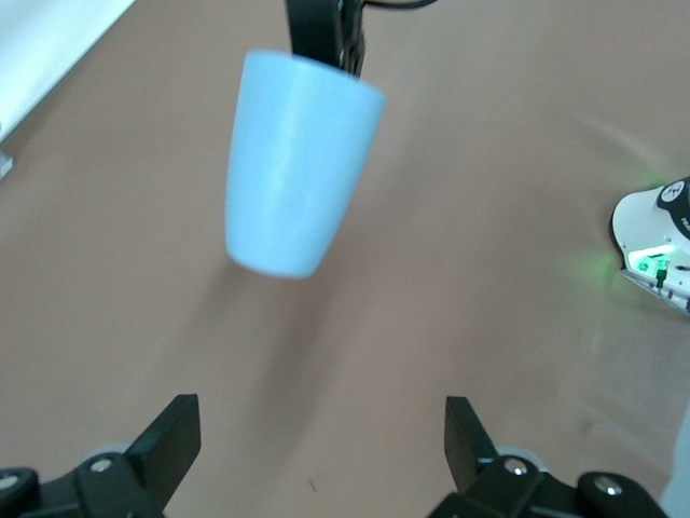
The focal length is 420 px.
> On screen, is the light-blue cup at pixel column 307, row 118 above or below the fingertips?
above
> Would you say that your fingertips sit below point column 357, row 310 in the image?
yes
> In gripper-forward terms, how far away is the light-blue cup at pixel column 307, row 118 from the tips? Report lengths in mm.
64 millimetres
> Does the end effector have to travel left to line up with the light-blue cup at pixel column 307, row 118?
yes
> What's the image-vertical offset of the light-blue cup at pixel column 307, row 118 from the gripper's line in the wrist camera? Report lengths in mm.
133 millimetres up
